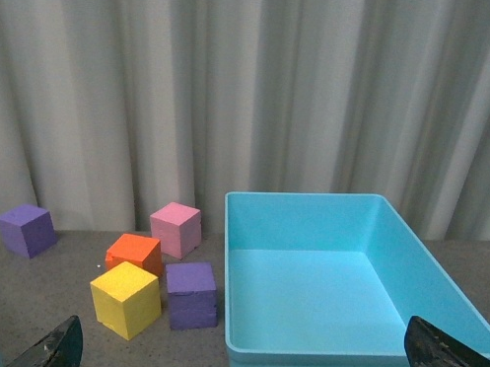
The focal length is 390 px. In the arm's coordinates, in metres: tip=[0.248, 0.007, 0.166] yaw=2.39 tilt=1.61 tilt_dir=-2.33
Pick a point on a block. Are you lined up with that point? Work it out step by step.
Block: pixel (127, 303)
Spot straight below the gripper: below the image
Error right in the image: about -0.101 m
Error up in the image: about 0.286 m
Image right, in the arm's axes = (cos(yaw), sin(yaw)) = (cos(2.39), sin(2.39)) = (-0.731, 0.683)
Image up, in the arm's axes = (-sin(yaw), cos(yaw)) = (-0.683, -0.731)
Move = error right * image right + error up * image up = -0.101 * (-0.731, 0.683) + 0.286 * (-0.683, -0.731) = (-0.122, -0.278) m
New position = tip + move = (0.248, 0.007) + (-0.122, -0.278) = (0.126, -0.271) m
Distance to move = sqrt((-0.122)^2 + (-0.278)^2) = 0.304 m
Lined up (within 0.02 m)? 0.304 >= 0.02, so no
